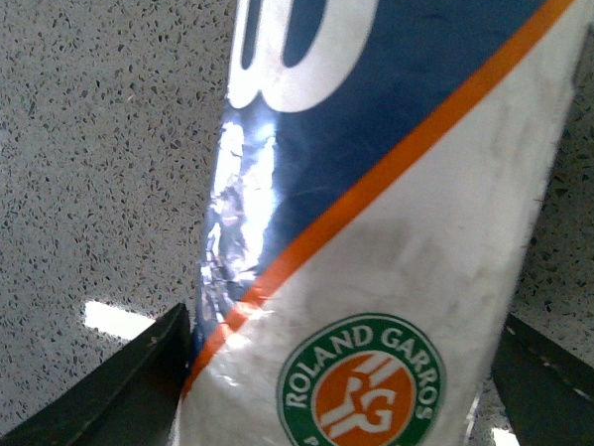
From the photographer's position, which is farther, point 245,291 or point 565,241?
point 565,241

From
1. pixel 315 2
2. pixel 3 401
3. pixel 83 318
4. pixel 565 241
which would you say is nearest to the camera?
pixel 315 2

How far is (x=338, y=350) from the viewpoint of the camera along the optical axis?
64 millimetres

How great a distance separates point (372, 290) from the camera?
0.204ft

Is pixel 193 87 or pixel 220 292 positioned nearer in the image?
pixel 220 292

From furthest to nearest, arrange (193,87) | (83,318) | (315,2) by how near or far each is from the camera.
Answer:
(83,318) → (193,87) → (315,2)

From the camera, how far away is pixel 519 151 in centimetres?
6.1

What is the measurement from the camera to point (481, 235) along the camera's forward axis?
6.2 cm

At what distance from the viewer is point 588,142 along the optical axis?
11.0 cm

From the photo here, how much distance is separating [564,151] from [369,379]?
0.305 ft

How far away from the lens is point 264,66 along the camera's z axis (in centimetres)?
6.3

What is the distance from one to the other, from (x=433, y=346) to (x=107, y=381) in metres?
0.06

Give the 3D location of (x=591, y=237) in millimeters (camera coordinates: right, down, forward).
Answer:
(85, 4, 112)

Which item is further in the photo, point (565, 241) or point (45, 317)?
point (45, 317)

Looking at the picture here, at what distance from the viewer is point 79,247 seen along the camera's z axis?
171 millimetres

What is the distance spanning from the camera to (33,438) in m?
0.06

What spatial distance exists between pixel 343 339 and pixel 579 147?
95mm

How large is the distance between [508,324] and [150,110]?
13.9cm

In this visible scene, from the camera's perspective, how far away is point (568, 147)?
0.366 feet

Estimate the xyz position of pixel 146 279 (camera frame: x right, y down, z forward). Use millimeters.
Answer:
(-62, 23, 162)

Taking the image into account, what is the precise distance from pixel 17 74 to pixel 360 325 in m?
0.19

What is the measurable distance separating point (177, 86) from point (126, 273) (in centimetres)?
7.8

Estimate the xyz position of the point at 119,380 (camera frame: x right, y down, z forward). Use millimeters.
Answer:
(-31, 28, 69)
